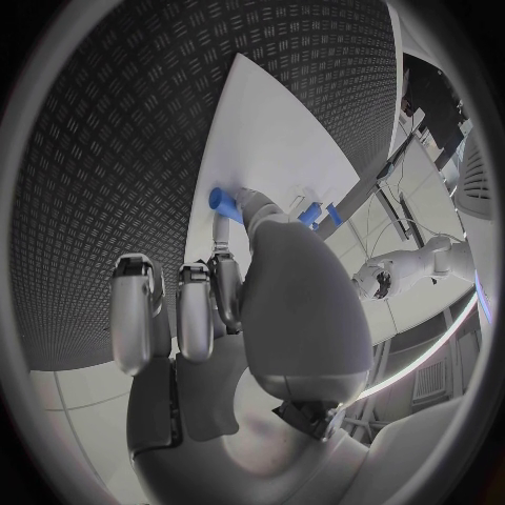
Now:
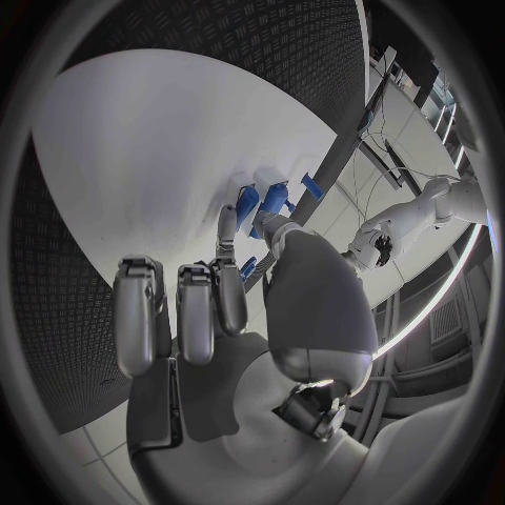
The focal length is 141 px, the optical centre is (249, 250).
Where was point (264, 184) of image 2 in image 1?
[306, 200]
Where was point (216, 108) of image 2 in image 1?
[303, 142]
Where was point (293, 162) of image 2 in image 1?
[325, 190]
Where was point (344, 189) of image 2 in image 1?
[355, 229]
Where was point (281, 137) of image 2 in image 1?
[325, 170]
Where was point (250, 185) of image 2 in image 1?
[302, 196]
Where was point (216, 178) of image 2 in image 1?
[284, 183]
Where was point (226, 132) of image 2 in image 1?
[301, 157]
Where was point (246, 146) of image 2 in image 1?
[306, 170]
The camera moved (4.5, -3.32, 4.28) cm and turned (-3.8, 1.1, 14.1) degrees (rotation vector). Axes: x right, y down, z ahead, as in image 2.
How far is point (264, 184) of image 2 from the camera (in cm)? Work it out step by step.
In image 1: (306, 200)
Lens distortion: too large to triangulate
Depth ~ 12.8 cm
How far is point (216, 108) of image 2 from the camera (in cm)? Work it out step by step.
In image 1: (303, 142)
Lens distortion: too large to triangulate
Depth ~ 6.3 cm
